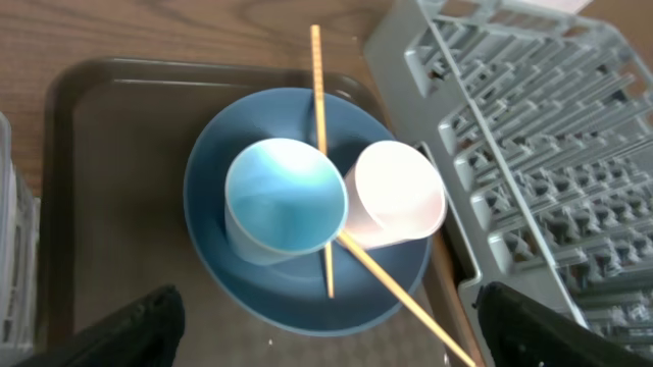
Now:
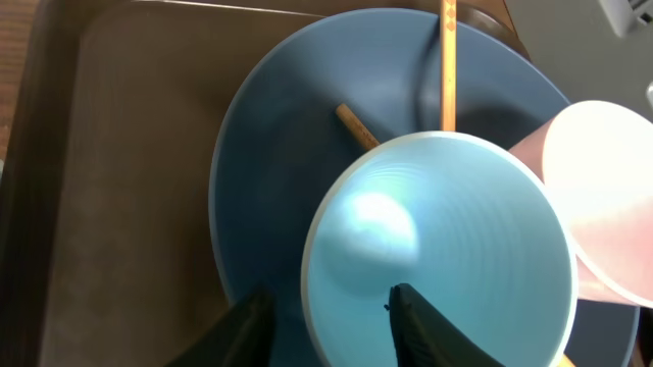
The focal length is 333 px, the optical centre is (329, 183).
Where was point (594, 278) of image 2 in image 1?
[381, 228]
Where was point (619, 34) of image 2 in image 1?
[424, 95]
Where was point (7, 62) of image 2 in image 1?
[23, 129]
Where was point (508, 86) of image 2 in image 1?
[360, 128]
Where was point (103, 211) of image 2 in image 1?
[105, 223]
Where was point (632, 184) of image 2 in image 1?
[412, 181]
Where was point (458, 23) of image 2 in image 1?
[325, 94]
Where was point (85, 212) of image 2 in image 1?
[93, 225]
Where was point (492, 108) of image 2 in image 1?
[354, 142]
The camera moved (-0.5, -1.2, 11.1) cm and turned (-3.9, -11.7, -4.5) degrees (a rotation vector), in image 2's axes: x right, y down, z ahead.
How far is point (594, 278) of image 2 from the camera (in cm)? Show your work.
Same point in image 1: (381, 228)
Lens distortion: small
With the camera's turn undone = (381, 228) rotated by (3.9, 11.7, 4.5) degrees = (450, 214)
Shift in x = 450 − 594 = -144 px
Pixels from centre = 450 − 329 = 121 px
Depth = (focal length × move right − pixels from centre × move ahead) ÷ shift = (333 × (-0.5) − 121 × 11.1) ÷ (-144) = (-166.5 − 1343.1) ÷ (-144) = -1509.6 ÷ (-144) = 10.5 cm
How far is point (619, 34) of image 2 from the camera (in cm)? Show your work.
Same point in image 1: (424, 95)
Lens distortion: small
With the camera's turn undone = (424, 95) rotated by (3.9, 11.7, 4.5) degrees = (515, 73)
Shift in x = 515 − 619 = -104 px
Pixels from centre = 515 − 329 = 186 px
Depth = (focal length × move right − pixels from centre × move ahead) ÷ shift = (333 × (-0.5) − 186 × 11.1) ÷ (-104) = (-166.5 − 2064.6) ÷ (-104) = -2231.1 ÷ (-104) = 21.5 cm
